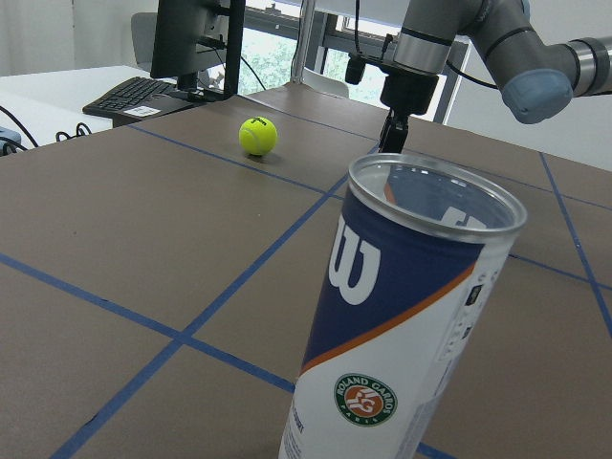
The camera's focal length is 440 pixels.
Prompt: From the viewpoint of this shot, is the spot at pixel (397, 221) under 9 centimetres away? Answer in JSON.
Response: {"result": false}

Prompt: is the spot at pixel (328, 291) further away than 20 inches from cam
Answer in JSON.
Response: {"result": false}

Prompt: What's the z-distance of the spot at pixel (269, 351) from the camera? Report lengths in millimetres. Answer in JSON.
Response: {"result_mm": 381}

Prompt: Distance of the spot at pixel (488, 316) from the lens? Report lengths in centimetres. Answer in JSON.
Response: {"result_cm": 49.2}

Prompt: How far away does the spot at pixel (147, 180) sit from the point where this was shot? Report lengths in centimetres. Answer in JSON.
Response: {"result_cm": 62.6}

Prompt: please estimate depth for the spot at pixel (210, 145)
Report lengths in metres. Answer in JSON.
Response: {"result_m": 0.801}

